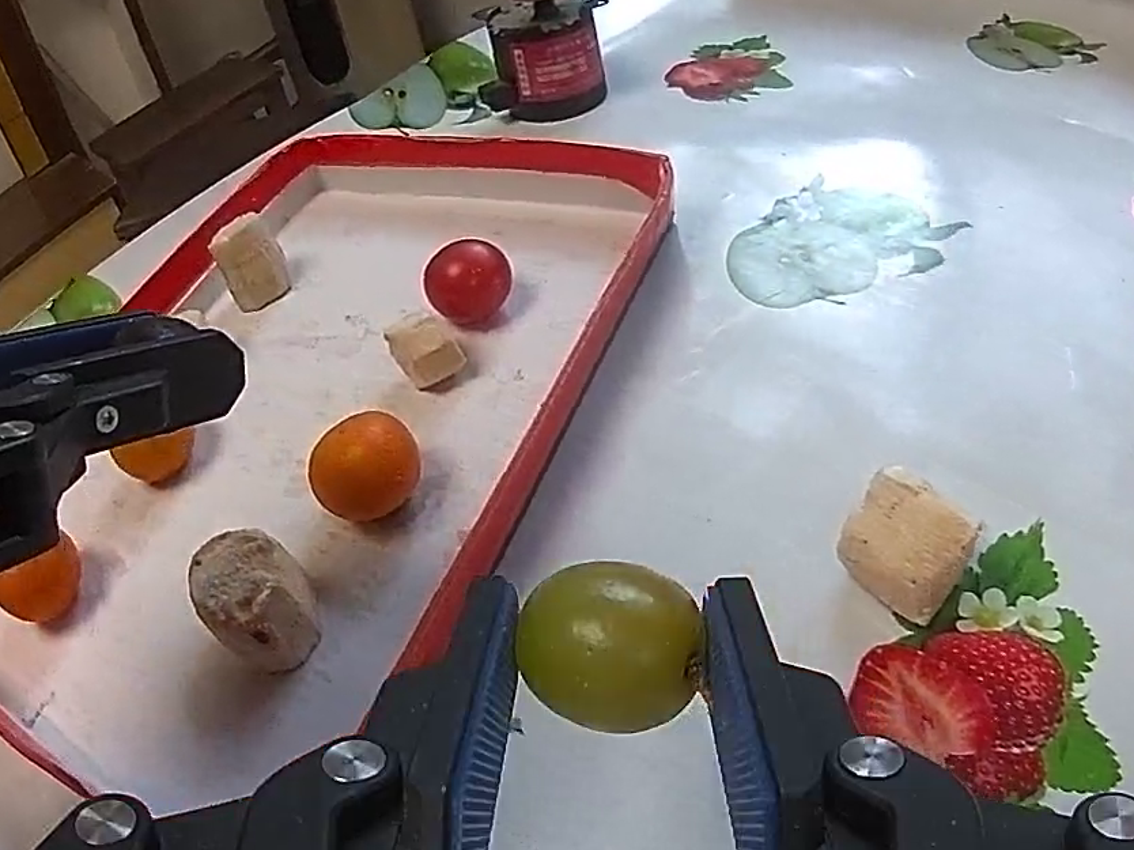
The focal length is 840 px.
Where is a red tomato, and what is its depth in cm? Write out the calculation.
Location: (464, 280)
Edges: (432, 257), (502, 303)
Size in the image = √((502 − 432)² + (303 − 257)²) = 84 px
Physical size ≈ 3.2 cm
Depth = focal length × physical size ÷ size in the image = 840 × 3.2 ÷ 84 = 32.0 cm
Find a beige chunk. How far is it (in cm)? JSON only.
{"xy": [903, 544], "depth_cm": 19.6}
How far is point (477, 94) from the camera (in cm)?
46.8
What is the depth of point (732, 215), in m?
0.35
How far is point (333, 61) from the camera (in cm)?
188.6
